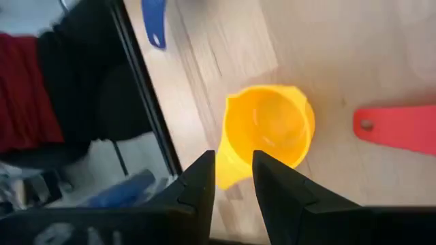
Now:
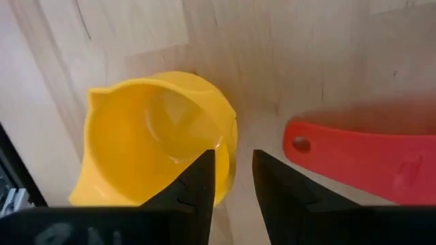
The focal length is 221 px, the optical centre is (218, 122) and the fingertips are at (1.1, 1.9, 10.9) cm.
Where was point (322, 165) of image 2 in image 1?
[385, 137]
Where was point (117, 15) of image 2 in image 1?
[236, 59]
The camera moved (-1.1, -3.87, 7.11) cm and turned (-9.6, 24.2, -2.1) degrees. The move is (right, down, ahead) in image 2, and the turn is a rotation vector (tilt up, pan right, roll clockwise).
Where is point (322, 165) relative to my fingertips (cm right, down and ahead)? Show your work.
Same point in image 1: (385, 137)
Lens distortion: small
Corrected for the turn = (385, 137) rotated by (9.6, -24.2, 2.1) degrees = (269, 104)
Disparity in y = 104 - 165 = -61 px
Pixels from centre = 104 - 122 = -18 px
Depth = (focal length * move down - pixels from centre * move ahead) / disparity = (221 * (-3.87) - (-18) * 7.11) / (-61) = (-855.27 - (-127.98)) / (-61) = -727.29 / (-61) = 11.9 cm
Right of the camera = (x - centre x) * depth / focal length = (322 - 218) * 11.9 / 221 = 5.6 cm
Down from the camera = (y - centre y) * depth / focal length = (165 - 122) * 11.9 / 221 = 2.3 cm
From the fingertips = (right, down, depth) - fingertips = (5.6, 2.3, 11.9) - (1.1, 1.9, 10.9) = (4.5, 0.4, 1.0) cm
If I closed now, would that point be between the fingertips? maybe
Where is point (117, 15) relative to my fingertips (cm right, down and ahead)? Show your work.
Same point in image 1: (236, 59)
Lens distortion: small
Corrected for the turn = (236, 59) rotated by (9.6, -24.2, 2.1) degrees = (141, 10)
Disparity in x = 141 - 117 = 24 px
Pixels from centre = 141 - 218 = -77 px
Depth = (focal length * move right - pixels from centre * move ahead) / disparity = (221 * (-1.1) - (-77) * 7.11) / 24 = (-243.1 - (-547.47)) / 24 = 304.37 / 24 = 12.7 cm
Right of the camera ≈ -5.9 cm
Down from the camera ≈ -6.3 cm
From the fingertips = (right, down, depth) - fingertips = (-5.9, -6.3, 12.7) - (1.1, 1.9, 10.9) = (-7.0, -8.2, 1.8) cm
If I closed now, would that point be between the fingertips? no
